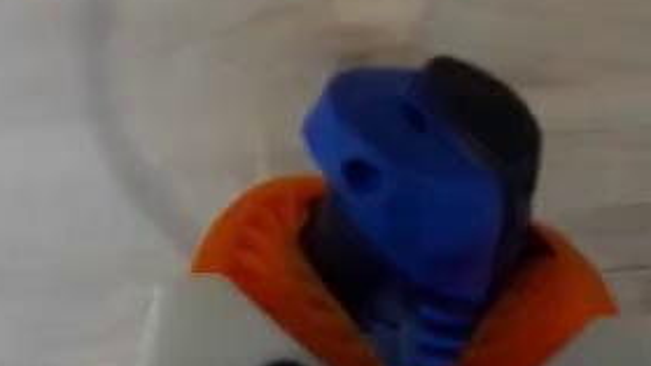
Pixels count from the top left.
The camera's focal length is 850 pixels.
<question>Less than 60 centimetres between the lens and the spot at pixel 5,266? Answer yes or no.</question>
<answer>Yes.</answer>
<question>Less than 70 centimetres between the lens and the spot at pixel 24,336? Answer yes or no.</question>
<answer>Yes.</answer>
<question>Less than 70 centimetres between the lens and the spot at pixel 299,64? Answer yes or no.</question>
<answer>Yes.</answer>
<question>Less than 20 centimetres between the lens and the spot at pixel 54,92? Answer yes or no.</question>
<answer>No.</answer>
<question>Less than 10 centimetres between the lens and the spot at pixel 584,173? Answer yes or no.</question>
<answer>No.</answer>
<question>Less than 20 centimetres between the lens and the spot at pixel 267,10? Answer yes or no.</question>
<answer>No.</answer>
